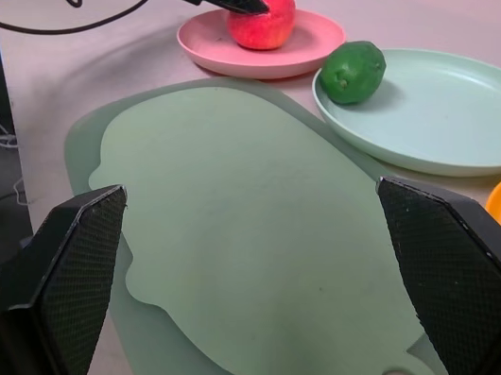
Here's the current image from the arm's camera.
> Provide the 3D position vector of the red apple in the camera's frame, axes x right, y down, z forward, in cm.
(5.5, -15.5, 40.8)
